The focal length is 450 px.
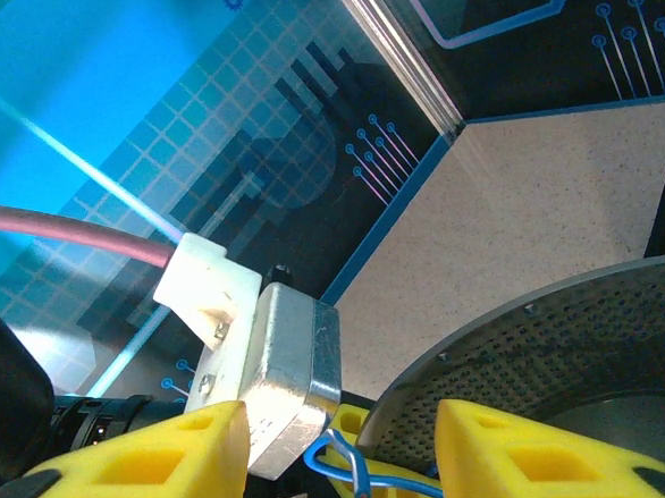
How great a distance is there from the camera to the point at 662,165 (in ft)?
1.625

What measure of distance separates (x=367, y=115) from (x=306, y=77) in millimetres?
131

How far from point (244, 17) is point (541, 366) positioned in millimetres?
696

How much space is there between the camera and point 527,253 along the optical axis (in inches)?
21.44

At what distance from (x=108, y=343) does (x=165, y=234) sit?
0.593 feet

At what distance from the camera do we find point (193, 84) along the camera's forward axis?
65.6 cm

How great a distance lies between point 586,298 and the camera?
122 millimetres

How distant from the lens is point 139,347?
67.4cm

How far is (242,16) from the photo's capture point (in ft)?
2.220

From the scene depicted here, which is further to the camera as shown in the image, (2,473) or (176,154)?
(176,154)

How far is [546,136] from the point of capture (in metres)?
0.663

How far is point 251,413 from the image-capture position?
0.367 feet

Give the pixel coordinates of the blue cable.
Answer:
(345,464)

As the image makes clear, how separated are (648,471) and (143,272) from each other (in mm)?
682

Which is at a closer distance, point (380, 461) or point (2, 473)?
point (2, 473)

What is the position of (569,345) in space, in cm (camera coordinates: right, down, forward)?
(7.2, 2.9, 13.3)

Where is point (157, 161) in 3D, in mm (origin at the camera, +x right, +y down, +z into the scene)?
(-255, -127, 647)

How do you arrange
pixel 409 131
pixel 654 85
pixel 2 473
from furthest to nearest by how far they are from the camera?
pixel 409 131 > pixel 654 85 > pixel 2 473
